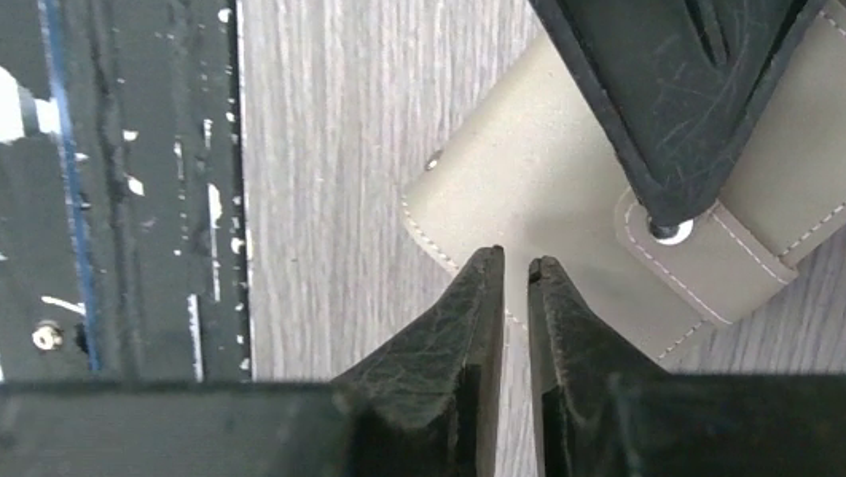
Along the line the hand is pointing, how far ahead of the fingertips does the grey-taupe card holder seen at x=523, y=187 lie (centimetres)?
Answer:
1.9 centimetres
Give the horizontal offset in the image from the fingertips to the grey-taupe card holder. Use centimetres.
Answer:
right by 0.2 centimetres
